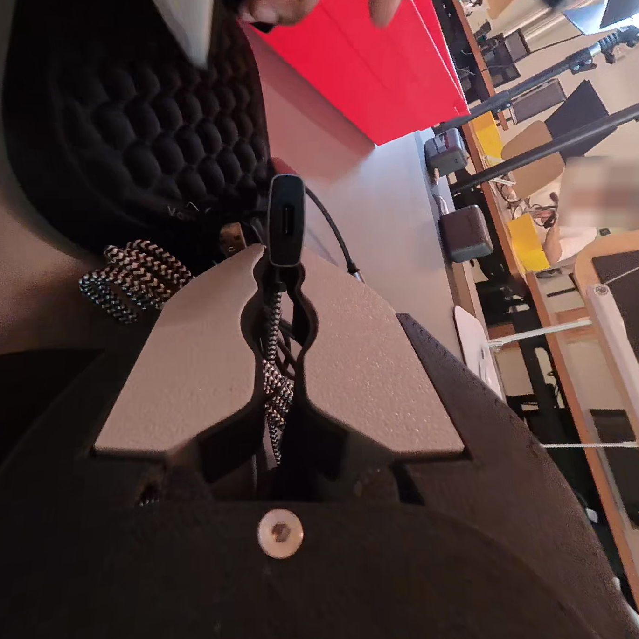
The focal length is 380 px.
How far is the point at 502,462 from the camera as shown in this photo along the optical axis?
0.07 metres

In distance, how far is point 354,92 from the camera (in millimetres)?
341

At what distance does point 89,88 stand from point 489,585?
166mm

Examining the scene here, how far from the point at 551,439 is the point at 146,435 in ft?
6.14

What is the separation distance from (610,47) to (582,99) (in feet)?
3.79

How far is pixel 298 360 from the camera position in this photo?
0.08 m

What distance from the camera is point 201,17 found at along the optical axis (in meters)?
0.07

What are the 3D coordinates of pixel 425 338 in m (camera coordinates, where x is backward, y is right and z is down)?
(-0.093, 0.024, 0.003)

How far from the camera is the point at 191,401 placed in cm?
7.2

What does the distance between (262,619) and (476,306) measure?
0.71 m

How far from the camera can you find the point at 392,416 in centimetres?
7.5

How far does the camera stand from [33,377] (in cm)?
9.6

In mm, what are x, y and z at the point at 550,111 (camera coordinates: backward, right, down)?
(-3946, 2367, -2194)

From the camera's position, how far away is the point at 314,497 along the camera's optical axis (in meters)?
0.17

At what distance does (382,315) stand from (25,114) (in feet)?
0.42

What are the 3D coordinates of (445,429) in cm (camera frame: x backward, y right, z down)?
(-7.4, 2.2, 1.9)

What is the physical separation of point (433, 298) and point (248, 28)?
1.159 feet

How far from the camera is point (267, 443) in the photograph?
159 millimetres
